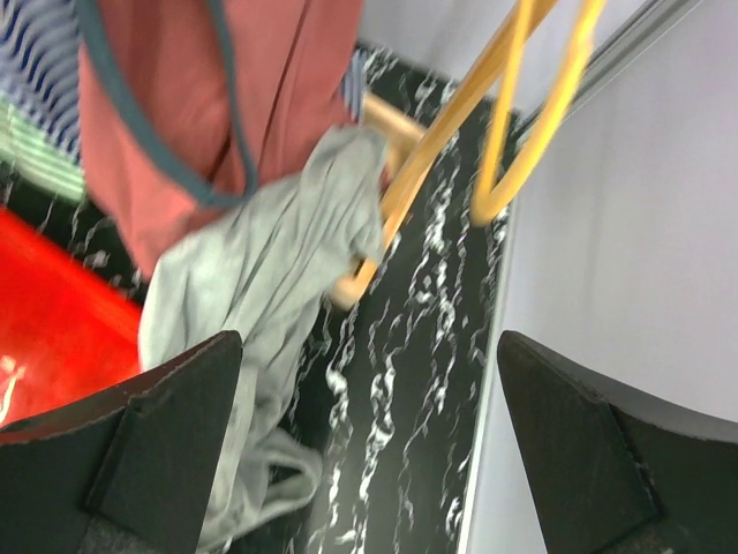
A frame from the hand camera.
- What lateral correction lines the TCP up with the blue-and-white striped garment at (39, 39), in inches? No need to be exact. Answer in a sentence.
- The lateral move that lines the hand up with the blue-and-white striped garment at (39, 39) is 7 in to the left.
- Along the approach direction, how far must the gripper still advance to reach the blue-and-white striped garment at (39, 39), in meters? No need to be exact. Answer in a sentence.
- The gripper's remaining advance to be level with the blue-and-white striped garment at (39, 39) is 0.18 m.
